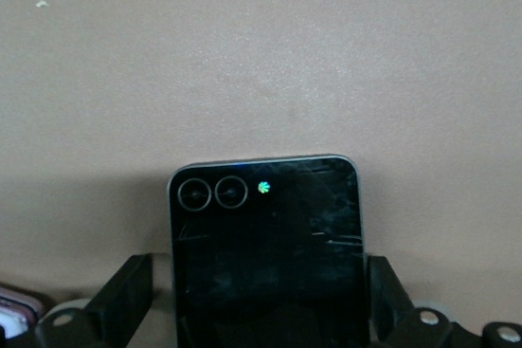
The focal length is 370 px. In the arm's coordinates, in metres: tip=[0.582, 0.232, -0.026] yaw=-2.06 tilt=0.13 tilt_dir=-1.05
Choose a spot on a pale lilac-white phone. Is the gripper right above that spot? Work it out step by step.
Pale lilac-white phone: at (1, 300)
Spot straight below the gripper: (259, 264)
Offset right in the picture ≈ -0.094 m
Offset up in the picture ≈ 0.000 m
Picture right, in the arm's axes = (cos(yaw), sin(yaw)) = (cos(-2.06), sin(-2.06)) = (-0.470, -0.883)
Picture up, in the arm's axes = (-sin(yaw), cos(yaw)) = (0.883, -0.470)
Move = offset right × picture right + offset up × picture up = -0.094 × (-0.470, -0.883) + 0.000 × (0.883, -0.470) = (0.044, 0.083) m
Target = tip + move = (0.582, 0.232) + (0.044, 0.083) = (0.626, 0.315) m
Length of the move = √(0.044² + 0.083²) = 0.094 m
Lined up (within 0.02 m)? 0.094 ≥ 0.02, so no
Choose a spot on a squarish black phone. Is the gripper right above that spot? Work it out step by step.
Squarish black phone: at (269, 253)
Spot straight below the gripper: (259, 264)
Offset right in the picture ≈ 0.005 m
Offset up in the picture ≈ 0.015 m
Picture right, in the arm's axes = (cos(yaw), sin(yaw)) = (cos(-2.06), sin(-2.06)) = (-0.470, -0.883)
Picture up, in the arm's axes = (-sin(yaw), cos(yaw)) = (0.883, -0.470)
Move = offset right × picture right + offset up × picture up = 0.005 × (-0.470, -0.883) + 0.015 × (0.883, -0.470) = (0.011, -0.011) m
Target = tip + move = (0.582, 0.232) + (0.011, -0.011) = (0.593, 0.221) m
Length of the move = √(0.011² + (-0.011)²) = 0.016 m
Lined up (within 0.02 m)? 0.016 < 0.02, so yes
